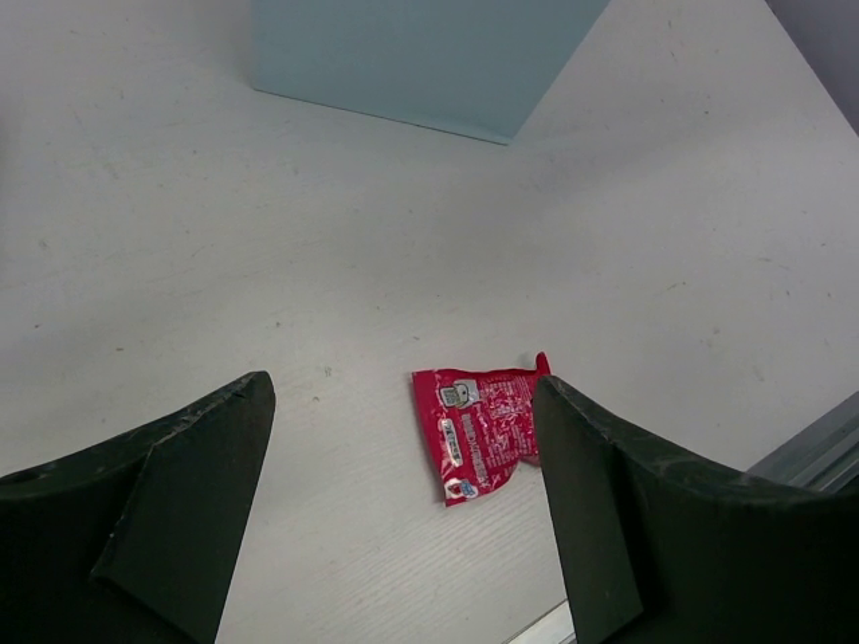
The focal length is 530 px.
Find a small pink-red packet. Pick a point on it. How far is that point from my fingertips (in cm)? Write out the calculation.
Where the fingertips would meet: pixel (400, 386), depth ≈ 14.9 cm
Small pink-red packet: pixel (475, 416), depth ≈ 35.3 cm
Ahead = object depth - fingertip depth = 35.3 - 14.9 = 20.4 cm
Right of the fingertips ≈ 4.3 cm
Down from the fingertips ≈ 4.3 cm
Straight-line distance = √(ahead² + right² + down²) = √(20.4² + 4.3² + 4.3²) = 21.3 cm
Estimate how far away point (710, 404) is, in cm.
42.3
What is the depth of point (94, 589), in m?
0.070
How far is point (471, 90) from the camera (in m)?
0.383
